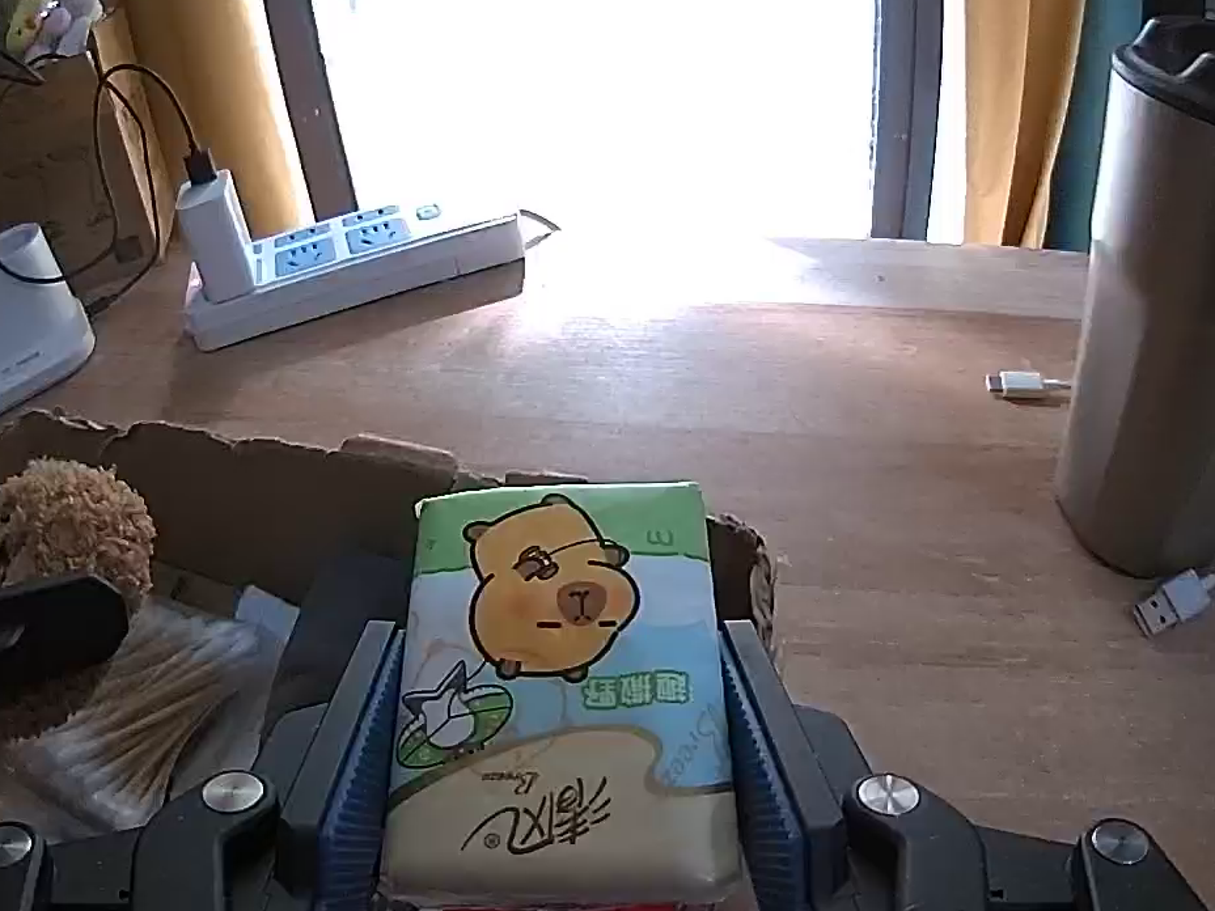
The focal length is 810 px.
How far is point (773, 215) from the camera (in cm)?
126.0
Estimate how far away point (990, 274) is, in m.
0.37
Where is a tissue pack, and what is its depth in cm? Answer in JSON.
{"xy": [563, 686], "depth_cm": 10.2}
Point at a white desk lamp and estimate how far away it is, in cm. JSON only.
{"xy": [7, 333], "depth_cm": 40.5}
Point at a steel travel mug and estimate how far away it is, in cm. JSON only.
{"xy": [1211, 306], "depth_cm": 15.3}
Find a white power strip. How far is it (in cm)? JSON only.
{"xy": [360, 274], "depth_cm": 41.0}
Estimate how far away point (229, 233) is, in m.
0.37
